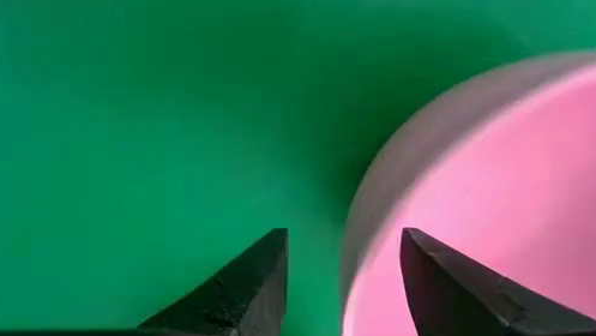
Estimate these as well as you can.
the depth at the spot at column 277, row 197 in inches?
7 inches.
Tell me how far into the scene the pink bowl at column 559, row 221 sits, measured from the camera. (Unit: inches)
6 inches.
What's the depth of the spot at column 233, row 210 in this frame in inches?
7 inches.
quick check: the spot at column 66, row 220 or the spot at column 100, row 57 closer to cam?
The spot at column 100, row 57.
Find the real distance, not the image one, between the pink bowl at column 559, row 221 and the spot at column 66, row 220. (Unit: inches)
8 inches.
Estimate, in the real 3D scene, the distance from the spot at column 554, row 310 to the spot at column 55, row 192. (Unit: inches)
7 inches.
